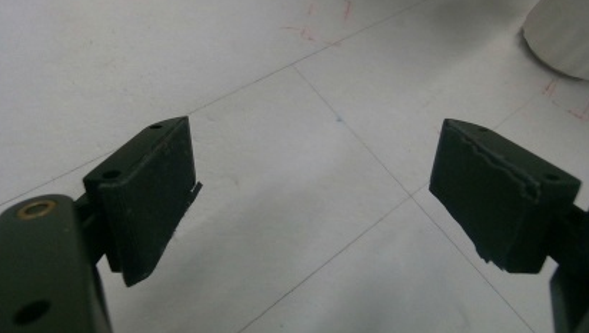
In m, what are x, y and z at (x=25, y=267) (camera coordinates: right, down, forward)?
(-0.045, 0.017, 0.051)

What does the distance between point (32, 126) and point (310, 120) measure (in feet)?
0.416

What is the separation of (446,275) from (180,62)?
16.2cm

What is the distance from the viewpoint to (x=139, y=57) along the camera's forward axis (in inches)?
6.34

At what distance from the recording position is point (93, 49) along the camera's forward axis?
0.160 meters

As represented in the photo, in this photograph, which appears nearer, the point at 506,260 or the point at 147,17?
the point at 506,260

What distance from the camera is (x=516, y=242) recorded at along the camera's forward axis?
0.232 feet

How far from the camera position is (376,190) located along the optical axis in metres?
0.141

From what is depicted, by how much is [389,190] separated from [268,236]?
0.193 ft

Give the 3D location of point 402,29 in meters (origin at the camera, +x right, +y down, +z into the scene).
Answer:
(0.067, -0.086, 0.193)

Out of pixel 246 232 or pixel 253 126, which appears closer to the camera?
pixel 246 232

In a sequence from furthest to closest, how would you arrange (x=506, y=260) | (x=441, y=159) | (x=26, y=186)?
1. (x=26, y=186)
2. (x=441, y=159)
3. (x=506, y=260)

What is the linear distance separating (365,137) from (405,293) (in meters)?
0.072

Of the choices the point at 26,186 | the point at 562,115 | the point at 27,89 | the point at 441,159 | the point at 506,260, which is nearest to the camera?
the point at 506,260

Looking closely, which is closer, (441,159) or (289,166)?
(441,159)

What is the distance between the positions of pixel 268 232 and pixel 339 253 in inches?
1.20

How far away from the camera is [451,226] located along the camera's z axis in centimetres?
13.7

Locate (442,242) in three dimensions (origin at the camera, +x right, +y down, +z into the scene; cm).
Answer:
(6.4, 3.3, 13.4)

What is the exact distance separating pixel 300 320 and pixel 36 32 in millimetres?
194

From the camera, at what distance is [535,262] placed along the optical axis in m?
0.073

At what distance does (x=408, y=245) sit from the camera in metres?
0.131

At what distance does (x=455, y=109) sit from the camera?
0.169m

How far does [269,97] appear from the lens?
0.520 feet
